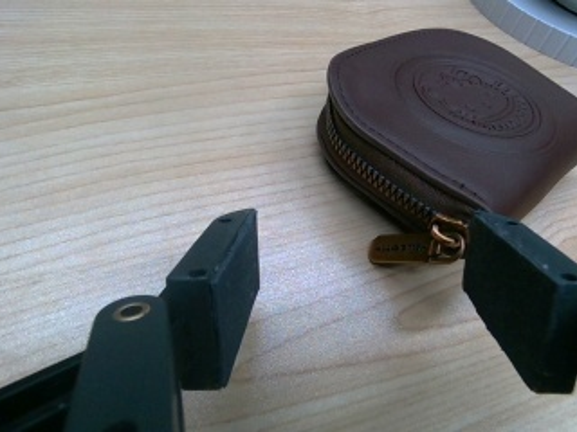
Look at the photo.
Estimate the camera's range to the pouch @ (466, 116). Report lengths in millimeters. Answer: 133 millimetres
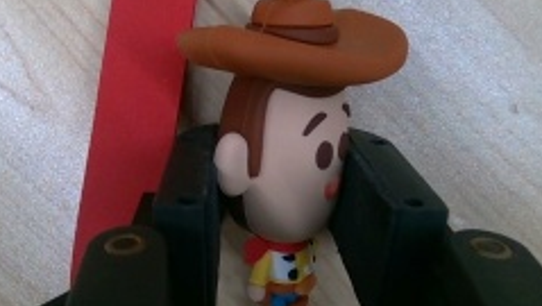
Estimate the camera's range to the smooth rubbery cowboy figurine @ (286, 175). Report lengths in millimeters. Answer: 84 millimetres
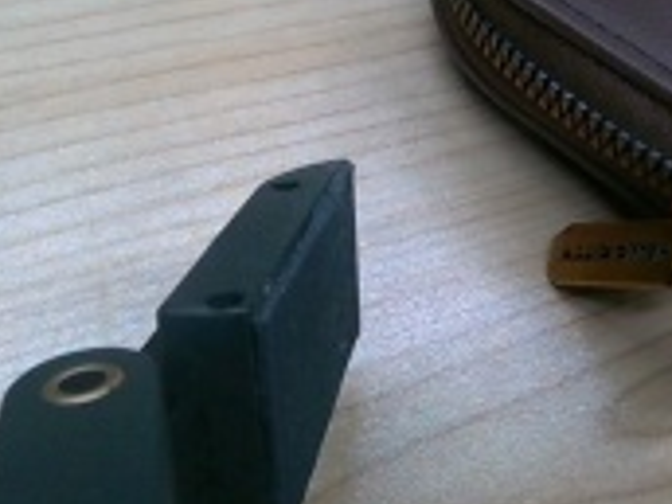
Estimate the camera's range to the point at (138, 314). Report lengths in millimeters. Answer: 126 millimetres
